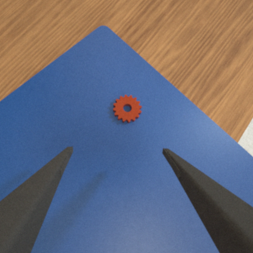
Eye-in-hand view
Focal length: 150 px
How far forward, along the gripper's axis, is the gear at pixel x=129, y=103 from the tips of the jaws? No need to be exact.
8 cm or so.
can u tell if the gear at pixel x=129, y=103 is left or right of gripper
Easy: right.
